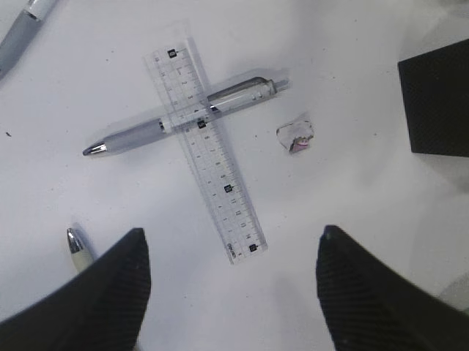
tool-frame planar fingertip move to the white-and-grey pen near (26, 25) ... left: 12.6 cm; up: 5.7 cm
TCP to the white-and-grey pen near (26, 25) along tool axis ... 14.7 cm
